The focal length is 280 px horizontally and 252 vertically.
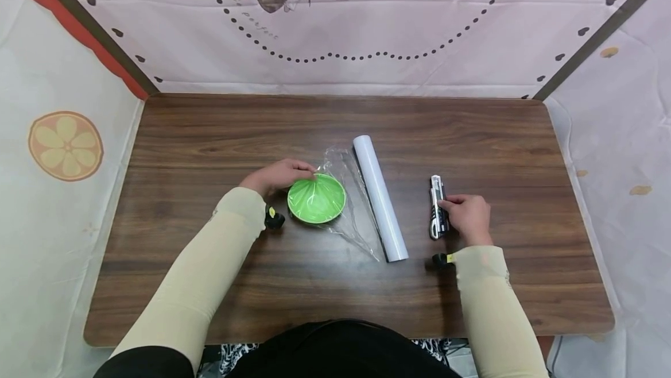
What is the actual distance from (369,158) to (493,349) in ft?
1.362

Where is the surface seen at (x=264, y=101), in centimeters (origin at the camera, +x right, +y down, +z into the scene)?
(-17.2, -23.7, 68.6)

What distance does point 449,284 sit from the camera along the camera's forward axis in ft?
1.751

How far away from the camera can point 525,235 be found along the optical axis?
0.578 metres

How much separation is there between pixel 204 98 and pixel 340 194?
0.442 metres

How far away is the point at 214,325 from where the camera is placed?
0.521m

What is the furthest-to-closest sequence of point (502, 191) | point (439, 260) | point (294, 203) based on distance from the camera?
point (502, 191), point (294, 203), point (439, 260)

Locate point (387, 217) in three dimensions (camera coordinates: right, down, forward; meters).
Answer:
(0.105, 0.064, 0.558)

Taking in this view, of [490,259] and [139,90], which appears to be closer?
[490,259]

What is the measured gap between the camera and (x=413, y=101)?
691 mm

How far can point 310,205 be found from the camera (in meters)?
0.542

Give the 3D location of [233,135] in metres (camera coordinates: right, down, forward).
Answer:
(-0.235, -0.137, 0.653)

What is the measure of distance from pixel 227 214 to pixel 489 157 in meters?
0.575

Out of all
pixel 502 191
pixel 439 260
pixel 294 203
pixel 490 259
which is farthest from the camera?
pixel 502 191

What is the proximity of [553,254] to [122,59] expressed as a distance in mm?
998

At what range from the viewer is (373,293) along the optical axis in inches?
21.06

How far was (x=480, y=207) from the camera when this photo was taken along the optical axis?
1.640ft

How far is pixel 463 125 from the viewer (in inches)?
26.33

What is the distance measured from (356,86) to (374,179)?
269 mm

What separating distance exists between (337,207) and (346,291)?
0.596 ft

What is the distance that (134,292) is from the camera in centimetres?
53.9
